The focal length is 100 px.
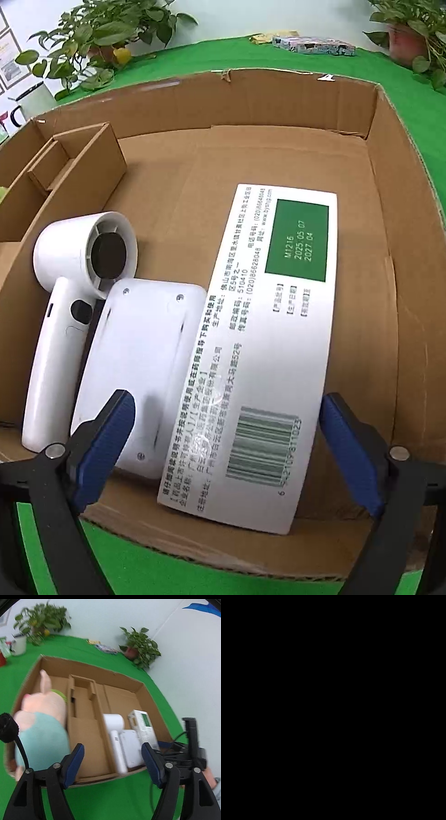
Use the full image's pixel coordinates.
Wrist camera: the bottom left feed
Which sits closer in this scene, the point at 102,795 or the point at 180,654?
the point at 102,795

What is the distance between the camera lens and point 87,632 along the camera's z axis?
29.24 inches

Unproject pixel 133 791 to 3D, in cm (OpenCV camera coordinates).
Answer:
(6.1, 22.3, 21.3)

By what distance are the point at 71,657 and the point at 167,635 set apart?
863 mm

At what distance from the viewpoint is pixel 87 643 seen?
81.3 centimetres

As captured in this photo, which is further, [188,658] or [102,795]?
[188,658]

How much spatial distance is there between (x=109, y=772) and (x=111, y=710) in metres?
0.202

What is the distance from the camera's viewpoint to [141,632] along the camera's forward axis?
78.5 centimetres

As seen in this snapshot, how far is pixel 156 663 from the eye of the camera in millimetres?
816

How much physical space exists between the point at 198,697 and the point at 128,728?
1.802ft

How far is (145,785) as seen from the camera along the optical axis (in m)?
0.241

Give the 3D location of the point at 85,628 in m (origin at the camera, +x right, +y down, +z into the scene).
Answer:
(-0.220, -0.725, 0.704)

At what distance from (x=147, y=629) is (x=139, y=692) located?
80.4 centimetres

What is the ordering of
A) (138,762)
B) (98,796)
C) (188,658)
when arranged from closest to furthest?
(98,796) → (138,762) → (188,658)

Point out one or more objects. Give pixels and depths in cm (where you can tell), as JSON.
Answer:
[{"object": "green tabletop", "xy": [121, 799], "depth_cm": 18.9}, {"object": "red can", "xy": [0, 657]}, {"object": "mug", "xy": [19, 643]}]

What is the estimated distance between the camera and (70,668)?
0.321m

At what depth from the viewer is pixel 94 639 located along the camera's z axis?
815mm

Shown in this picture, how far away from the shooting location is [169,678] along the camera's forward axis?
0.701 metres
